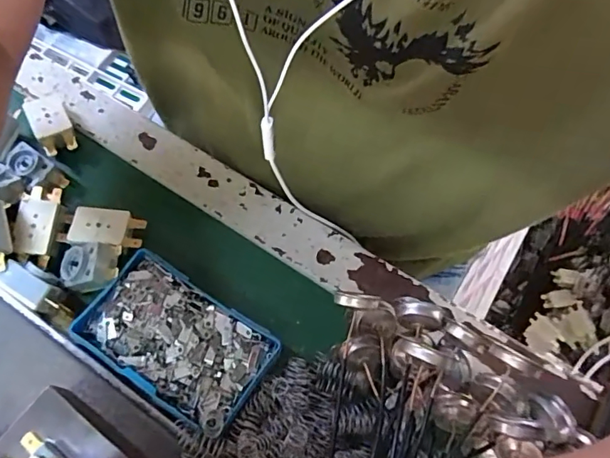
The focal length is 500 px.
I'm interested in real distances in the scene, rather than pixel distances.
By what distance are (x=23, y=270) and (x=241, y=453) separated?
178mm

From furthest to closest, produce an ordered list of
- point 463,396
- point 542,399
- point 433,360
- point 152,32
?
1. point 152,32
2. point 463,396
3. point 542,399
4. point 433,360

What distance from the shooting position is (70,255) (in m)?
0.324

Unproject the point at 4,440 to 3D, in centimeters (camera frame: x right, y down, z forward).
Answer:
(-15.4, 10.8, 24.8)

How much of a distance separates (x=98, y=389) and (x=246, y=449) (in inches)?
3.65

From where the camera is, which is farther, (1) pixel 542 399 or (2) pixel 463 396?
(2) pixel 463 396

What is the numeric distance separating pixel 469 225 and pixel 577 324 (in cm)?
61.1

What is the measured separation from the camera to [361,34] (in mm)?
246

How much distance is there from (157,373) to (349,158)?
0.618ft

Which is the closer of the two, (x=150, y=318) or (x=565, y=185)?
(x=565, y=185)

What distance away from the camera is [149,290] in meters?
0.316

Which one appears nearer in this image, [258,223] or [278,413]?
[278,413]

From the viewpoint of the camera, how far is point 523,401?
25.0 centimetres

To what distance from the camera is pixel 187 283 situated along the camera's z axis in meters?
0.319

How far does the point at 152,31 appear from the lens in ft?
1.105

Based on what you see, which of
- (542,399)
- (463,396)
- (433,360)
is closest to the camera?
(433,360)

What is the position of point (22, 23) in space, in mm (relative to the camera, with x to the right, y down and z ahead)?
(-161, -117, 276)

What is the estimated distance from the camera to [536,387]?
256mm

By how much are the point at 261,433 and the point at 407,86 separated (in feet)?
0.667

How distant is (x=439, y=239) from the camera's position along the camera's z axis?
0.347 metres

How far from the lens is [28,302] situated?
11.96 inches

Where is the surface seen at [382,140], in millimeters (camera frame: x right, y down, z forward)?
(50, -57, 327)

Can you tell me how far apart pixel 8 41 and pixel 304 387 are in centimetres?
26.0
